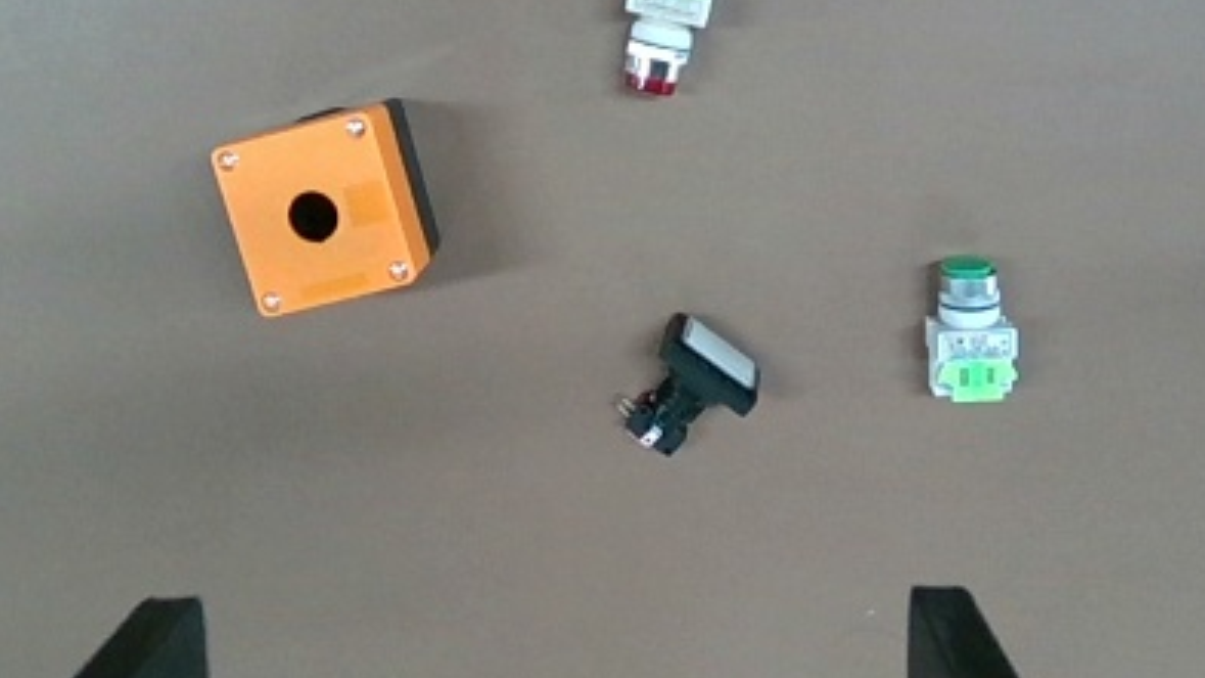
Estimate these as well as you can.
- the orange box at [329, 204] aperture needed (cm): 8.0
